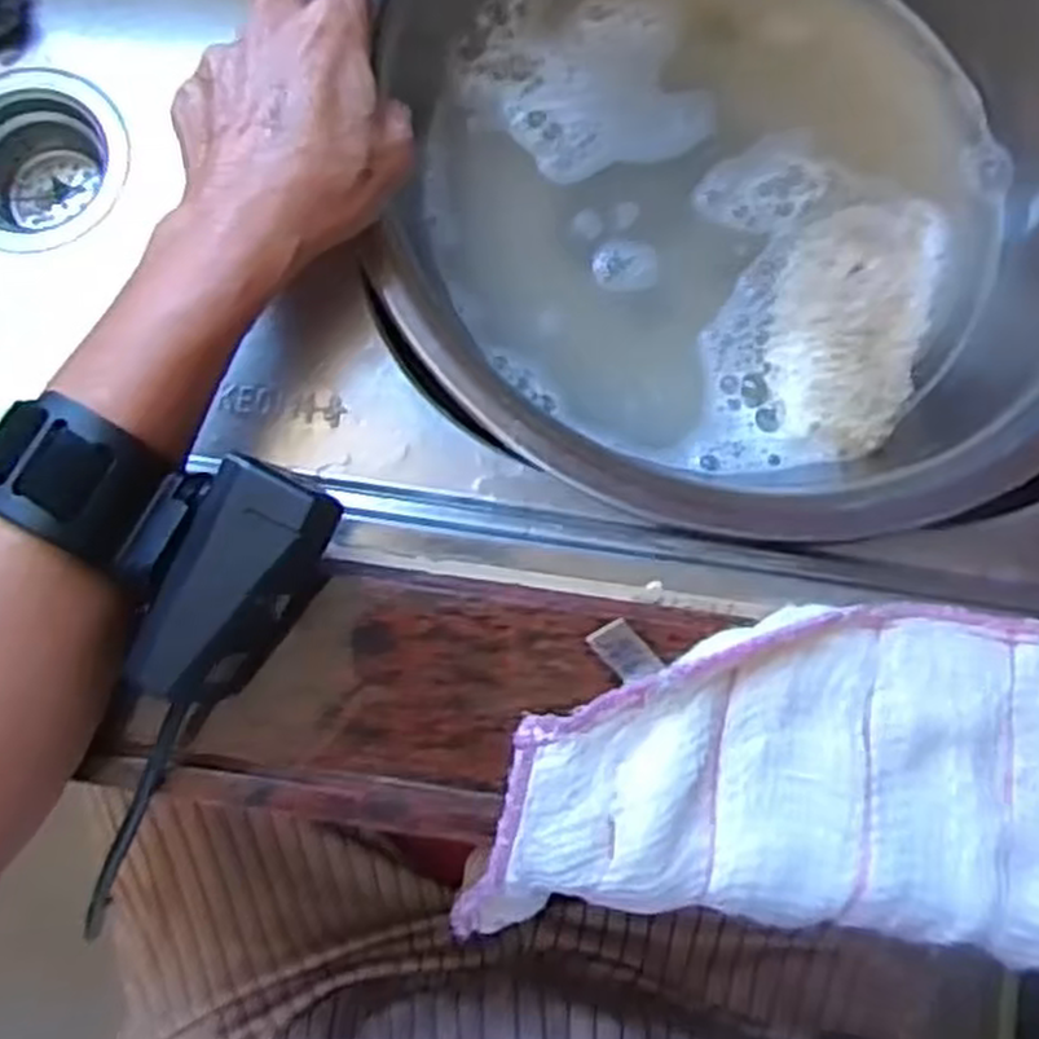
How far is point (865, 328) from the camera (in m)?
0.410
